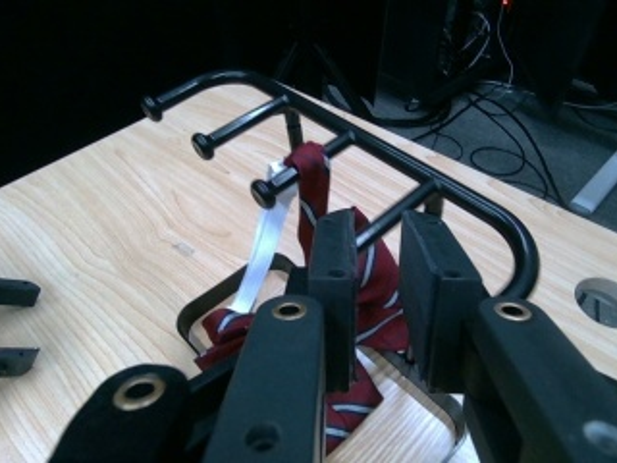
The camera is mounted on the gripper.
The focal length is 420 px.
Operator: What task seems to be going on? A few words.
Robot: Handling a tie on a rack
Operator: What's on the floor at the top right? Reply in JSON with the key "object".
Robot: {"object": "cables"}
Operator: Determine the distance from the top bar @ [473, 207] to the spot at [542, 157]. In inches, please. A rough figure will do. Don't use digits.
Robot: sixty-one inches
Operator: What depth does the camera see the spot at [193, 261] at, in inches? A rough figure will do. Don't use digits.
Robot: fifteen inches
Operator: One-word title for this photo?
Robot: Necktie
Operator: What's the distance from my viewpoint to the top bar @ [473, 207], in inches? A rough figure will do. Don't use digits.
Robot: six inches
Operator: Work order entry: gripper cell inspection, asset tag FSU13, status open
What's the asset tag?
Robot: The asset tag is FSU13.
